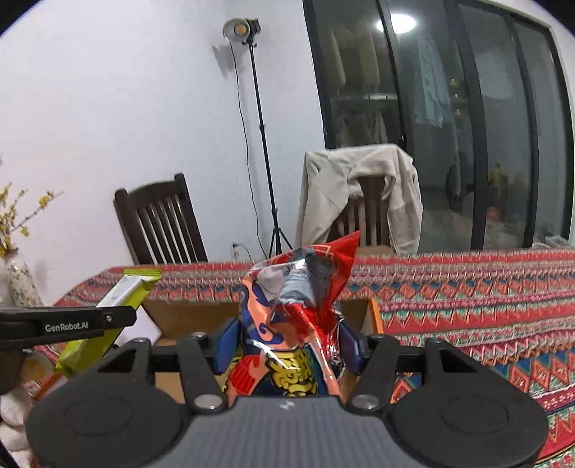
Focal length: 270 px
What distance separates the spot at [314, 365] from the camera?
109 mm
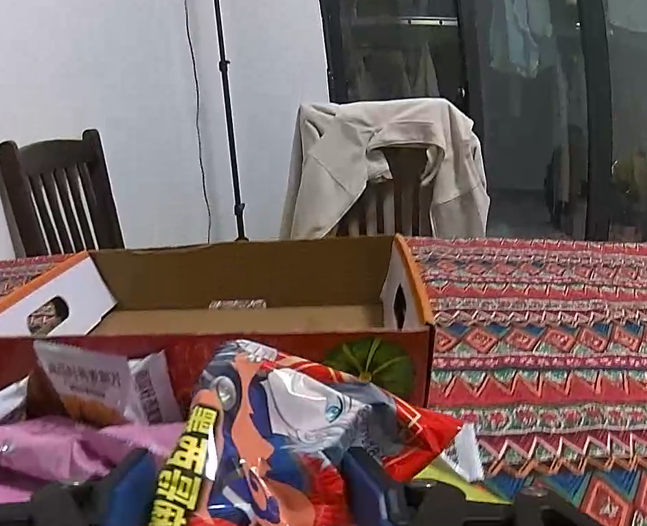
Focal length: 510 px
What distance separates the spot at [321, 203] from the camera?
1367 mm
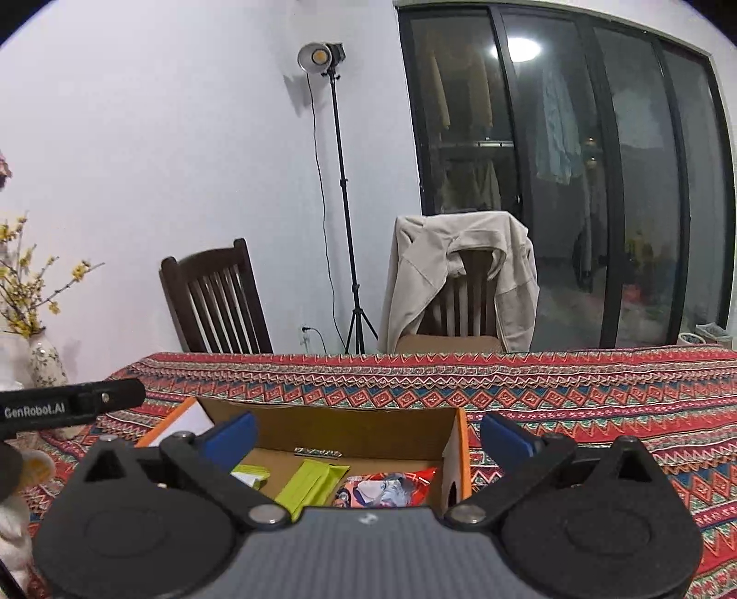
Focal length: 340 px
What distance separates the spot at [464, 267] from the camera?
1167 mm
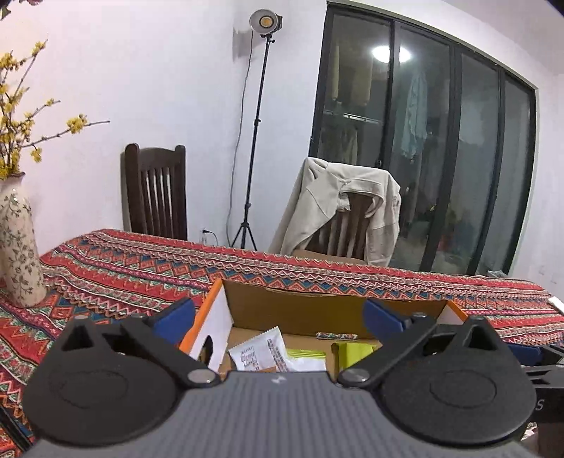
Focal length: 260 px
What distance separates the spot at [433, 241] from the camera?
1961 mm
